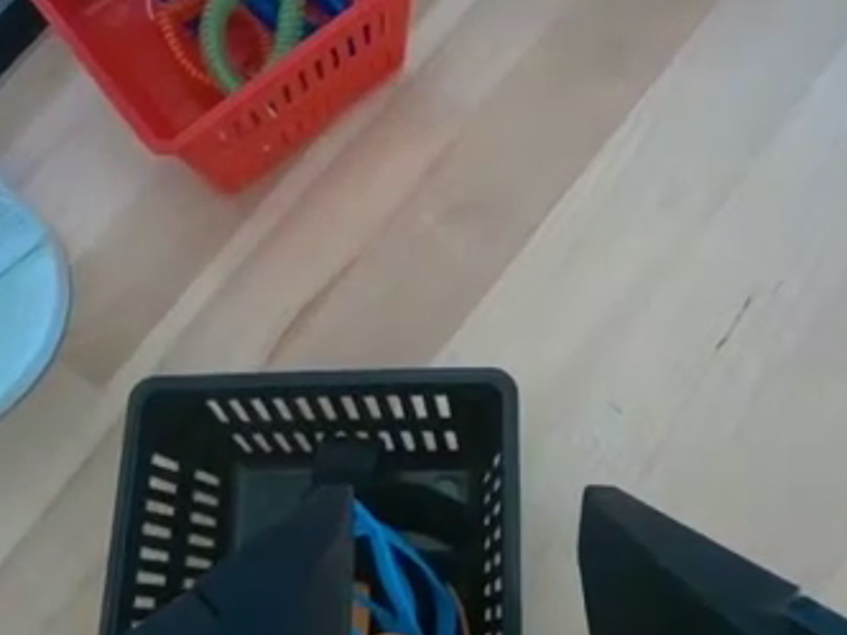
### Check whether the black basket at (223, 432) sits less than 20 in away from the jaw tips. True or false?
True.

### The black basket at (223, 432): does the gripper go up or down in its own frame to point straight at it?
Down.

